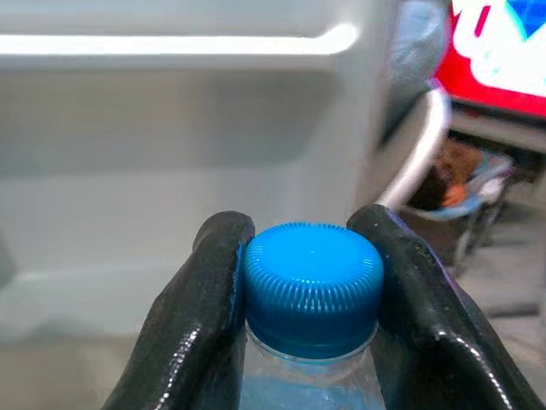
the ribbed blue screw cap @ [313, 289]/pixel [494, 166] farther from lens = Pixel [494, 166].
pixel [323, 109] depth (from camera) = 8.6 in.
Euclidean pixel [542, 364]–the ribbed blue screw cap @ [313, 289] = 45.4 in.
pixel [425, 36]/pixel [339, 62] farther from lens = Pixel [425, 36].
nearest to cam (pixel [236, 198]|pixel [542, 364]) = Pixel [236, 198].
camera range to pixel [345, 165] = 9.0 in.
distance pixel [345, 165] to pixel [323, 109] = 1.5 in.
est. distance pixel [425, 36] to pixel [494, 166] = 40.3 in.
